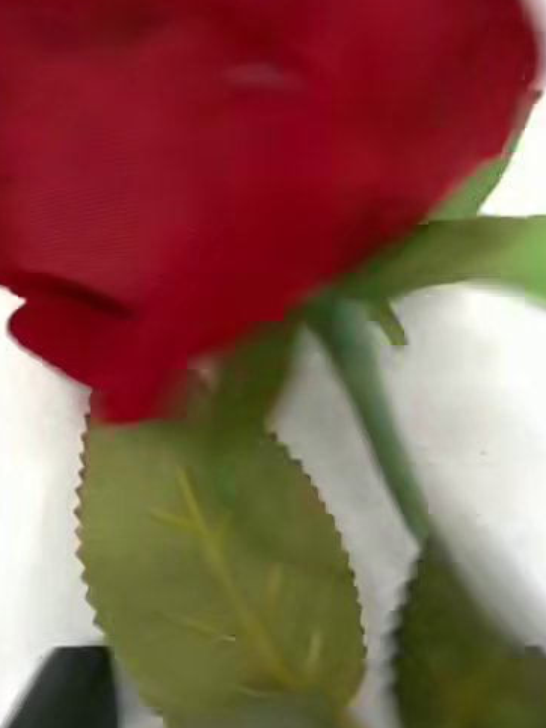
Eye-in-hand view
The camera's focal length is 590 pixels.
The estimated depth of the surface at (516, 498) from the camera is 5 inches.
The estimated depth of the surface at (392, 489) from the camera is 5 inches.
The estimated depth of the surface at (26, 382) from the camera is 4 inches.
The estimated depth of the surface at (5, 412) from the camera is 4 inches.
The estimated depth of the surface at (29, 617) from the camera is 4 inches.
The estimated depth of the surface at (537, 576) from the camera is 5 inches.
